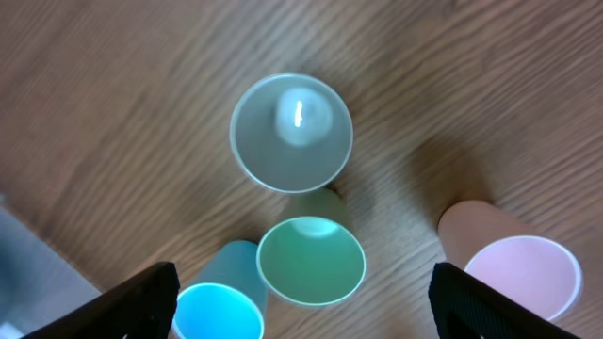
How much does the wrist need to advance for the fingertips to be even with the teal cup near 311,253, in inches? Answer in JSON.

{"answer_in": 5.8}

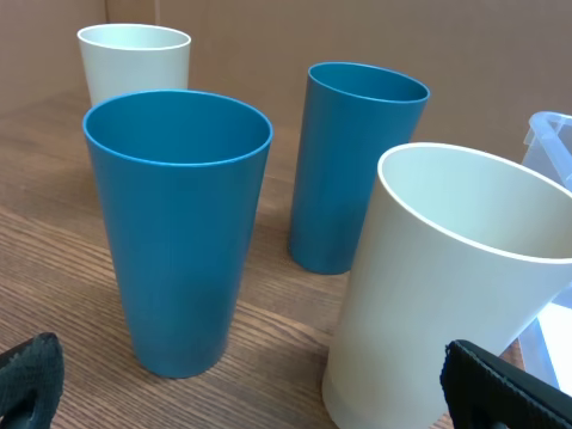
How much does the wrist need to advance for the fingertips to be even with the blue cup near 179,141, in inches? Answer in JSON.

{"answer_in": 6.4}

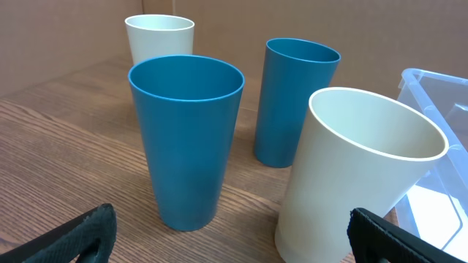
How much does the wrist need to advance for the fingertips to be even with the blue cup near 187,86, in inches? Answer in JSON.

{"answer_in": 6.4}

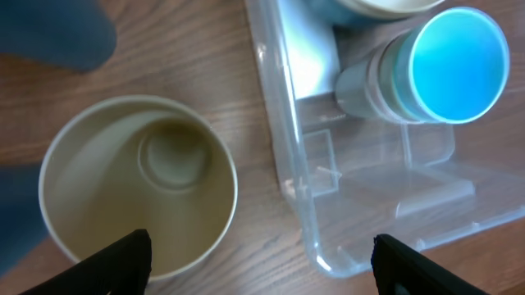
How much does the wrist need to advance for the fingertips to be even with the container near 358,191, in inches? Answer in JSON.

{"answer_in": 8.1}

